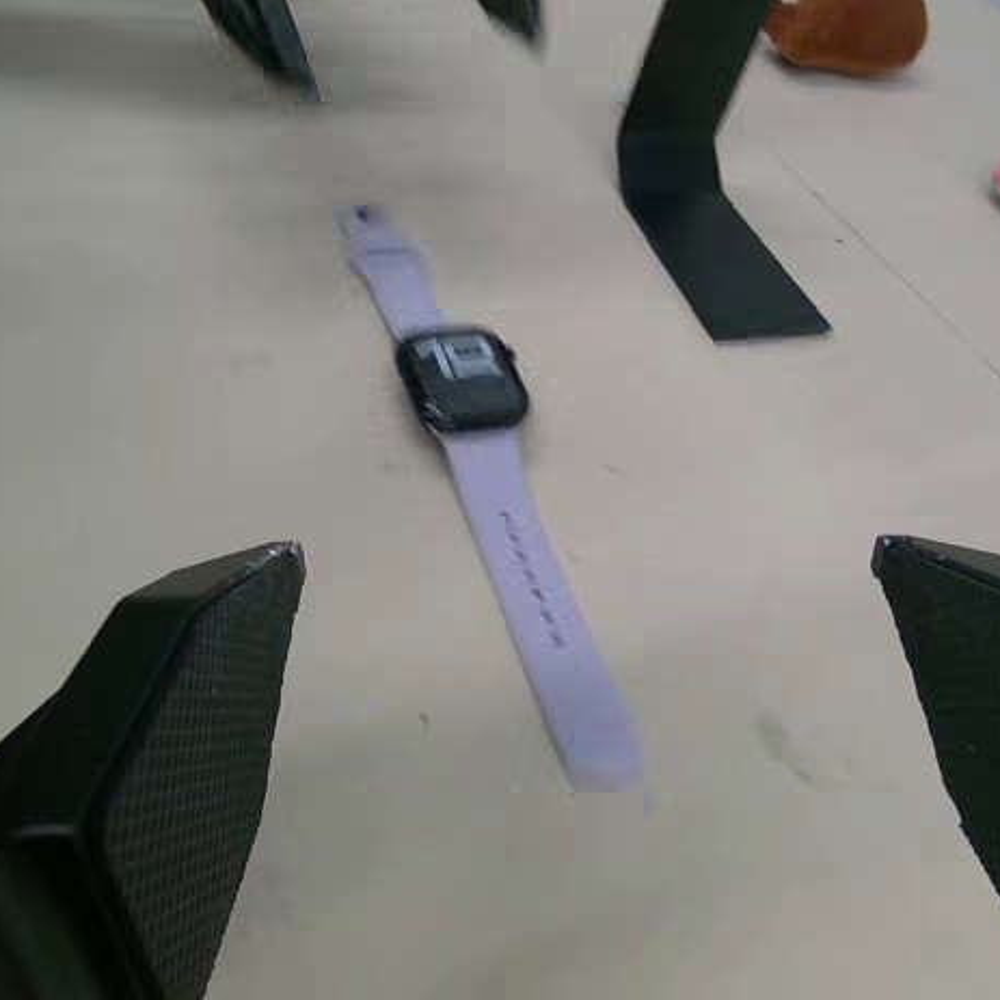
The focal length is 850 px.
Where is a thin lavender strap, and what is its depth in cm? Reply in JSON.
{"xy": [575, 687], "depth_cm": 22.7}
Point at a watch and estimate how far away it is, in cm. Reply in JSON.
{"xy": [458, 374], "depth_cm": 27.4}
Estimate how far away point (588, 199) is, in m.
0.389
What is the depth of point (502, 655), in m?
0.229
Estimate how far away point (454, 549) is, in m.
0.248
